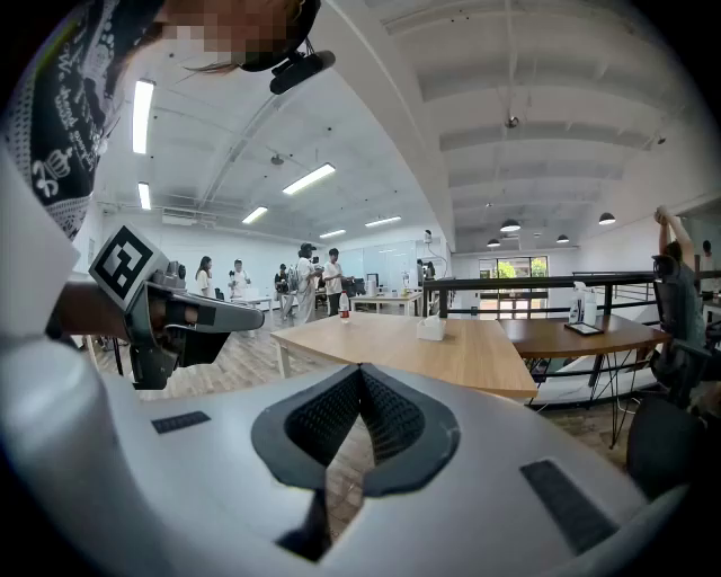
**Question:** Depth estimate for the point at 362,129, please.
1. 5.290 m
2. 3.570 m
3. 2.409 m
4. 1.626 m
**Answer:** 3. 2.409 m

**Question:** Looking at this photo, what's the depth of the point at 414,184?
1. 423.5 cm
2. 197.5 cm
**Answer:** 1. 423.5 cm

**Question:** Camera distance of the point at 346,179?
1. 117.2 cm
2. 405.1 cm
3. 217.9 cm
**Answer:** 2. 405.1 cm

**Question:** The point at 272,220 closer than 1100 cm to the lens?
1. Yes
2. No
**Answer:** 1. Yes

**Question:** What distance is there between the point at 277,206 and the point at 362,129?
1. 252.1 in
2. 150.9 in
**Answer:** 2. 150.9 in

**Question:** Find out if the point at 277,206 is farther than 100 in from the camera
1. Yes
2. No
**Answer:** 1. Yes

